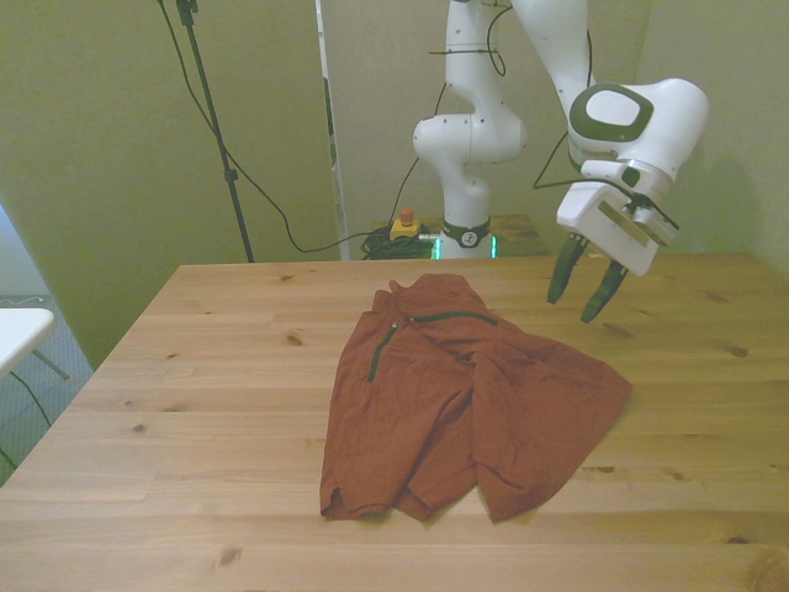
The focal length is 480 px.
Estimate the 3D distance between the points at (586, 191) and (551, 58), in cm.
29.8
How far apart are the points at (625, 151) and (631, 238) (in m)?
0.124
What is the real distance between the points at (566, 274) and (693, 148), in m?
0.242
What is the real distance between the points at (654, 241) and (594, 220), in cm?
14.2
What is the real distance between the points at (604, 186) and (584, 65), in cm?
29.5
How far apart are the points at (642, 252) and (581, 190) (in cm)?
16.0
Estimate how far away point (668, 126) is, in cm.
64.8
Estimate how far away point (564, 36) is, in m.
0.763
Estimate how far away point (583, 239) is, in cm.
66.0
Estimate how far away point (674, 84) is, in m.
0.658
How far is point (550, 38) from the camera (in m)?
0.765
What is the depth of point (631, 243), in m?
0.699
